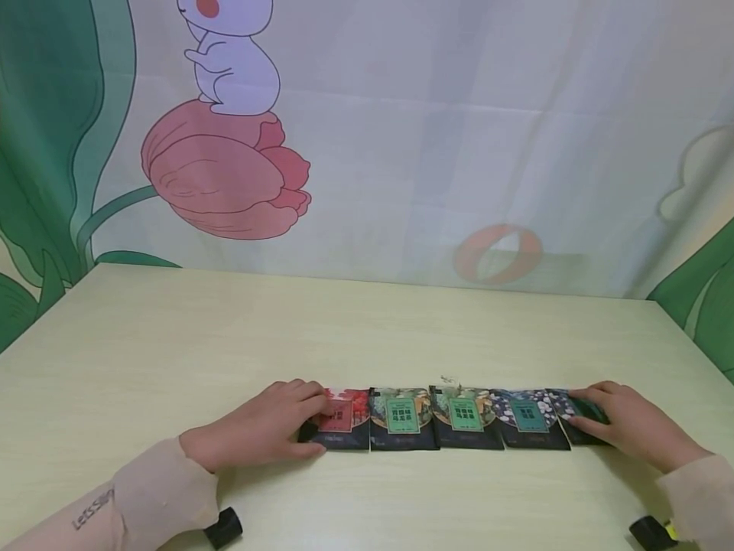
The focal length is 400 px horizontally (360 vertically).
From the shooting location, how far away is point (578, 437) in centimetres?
46.5

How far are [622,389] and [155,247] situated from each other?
2.356 feet

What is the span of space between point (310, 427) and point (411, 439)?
0.116 m

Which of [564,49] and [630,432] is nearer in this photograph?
[630,432]

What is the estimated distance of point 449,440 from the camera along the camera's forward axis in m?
0.451

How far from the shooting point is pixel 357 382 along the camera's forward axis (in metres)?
0.509

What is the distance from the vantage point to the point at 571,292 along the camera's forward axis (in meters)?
0.712

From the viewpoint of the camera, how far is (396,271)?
26.67 inches

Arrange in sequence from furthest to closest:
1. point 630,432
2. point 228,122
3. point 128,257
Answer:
1. point 128,257
2. point 228,122
3. point 630,432

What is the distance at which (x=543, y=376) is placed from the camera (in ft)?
1.778

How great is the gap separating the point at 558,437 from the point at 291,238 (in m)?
0.483

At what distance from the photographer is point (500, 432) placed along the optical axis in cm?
46.1

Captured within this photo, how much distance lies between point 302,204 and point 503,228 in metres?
0.317

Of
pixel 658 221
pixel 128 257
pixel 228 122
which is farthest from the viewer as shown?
pixel 128 257

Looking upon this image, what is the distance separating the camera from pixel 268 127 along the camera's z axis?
528 millimetres

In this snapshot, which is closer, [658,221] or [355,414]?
[355,414]

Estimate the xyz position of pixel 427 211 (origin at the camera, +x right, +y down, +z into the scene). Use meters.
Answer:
(0.093, -0.109, 0.600)

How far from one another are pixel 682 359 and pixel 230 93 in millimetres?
776

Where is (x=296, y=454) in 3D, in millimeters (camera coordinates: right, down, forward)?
(-71, 198, 396)

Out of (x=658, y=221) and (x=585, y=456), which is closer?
(x=585, y=456)

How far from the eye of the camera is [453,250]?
2.120 ft

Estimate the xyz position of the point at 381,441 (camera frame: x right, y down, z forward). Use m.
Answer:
(0.016, 0.207, 0.443)

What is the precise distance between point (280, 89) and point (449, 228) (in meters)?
0.321
